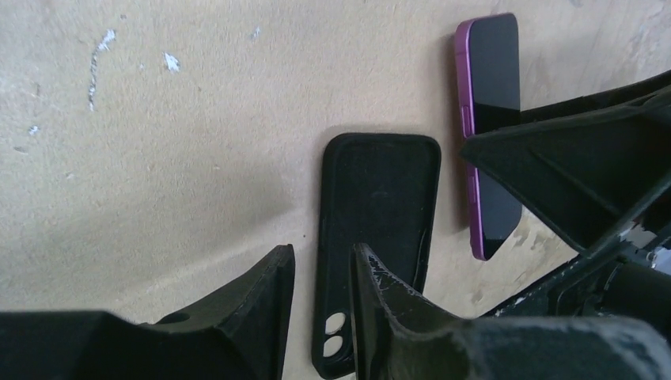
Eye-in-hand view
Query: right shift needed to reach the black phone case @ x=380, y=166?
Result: Yes
